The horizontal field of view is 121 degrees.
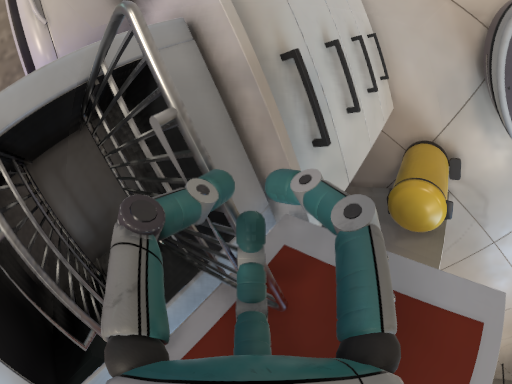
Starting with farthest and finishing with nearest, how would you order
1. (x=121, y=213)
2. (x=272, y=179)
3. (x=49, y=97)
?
(x=49, y=97), (x=272, y=179), (x=121, y=213)

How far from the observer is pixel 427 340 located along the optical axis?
0.153 metres

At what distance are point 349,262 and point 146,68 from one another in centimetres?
27.8

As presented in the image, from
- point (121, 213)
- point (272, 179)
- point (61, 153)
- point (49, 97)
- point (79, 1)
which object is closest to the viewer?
point (121, 213)

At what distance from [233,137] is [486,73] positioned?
0.784 metres

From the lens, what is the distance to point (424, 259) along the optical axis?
0.632 m

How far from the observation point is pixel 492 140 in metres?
0.567

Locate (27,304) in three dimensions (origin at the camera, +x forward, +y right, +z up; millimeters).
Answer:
(231, -362, -178)

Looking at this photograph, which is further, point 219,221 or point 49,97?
point 219,221

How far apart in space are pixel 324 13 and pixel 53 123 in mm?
513

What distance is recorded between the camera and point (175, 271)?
28.9 cm

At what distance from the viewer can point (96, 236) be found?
41.2 cm

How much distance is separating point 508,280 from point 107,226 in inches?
67.66

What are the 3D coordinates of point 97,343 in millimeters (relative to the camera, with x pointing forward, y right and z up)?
(211, -194, -185)

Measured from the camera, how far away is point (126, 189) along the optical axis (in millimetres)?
292

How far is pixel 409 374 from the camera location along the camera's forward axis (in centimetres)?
13.5

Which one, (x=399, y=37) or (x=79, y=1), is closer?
(x=79, y=1)

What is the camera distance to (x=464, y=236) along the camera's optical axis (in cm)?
83.9

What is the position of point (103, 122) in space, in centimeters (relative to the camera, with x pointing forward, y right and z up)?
(21.5, -16.2, 7.4)

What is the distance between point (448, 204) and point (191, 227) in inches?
29.02

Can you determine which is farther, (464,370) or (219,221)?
(219,221)

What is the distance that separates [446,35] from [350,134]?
1.909 feet

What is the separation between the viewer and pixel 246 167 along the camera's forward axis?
31.1 cm
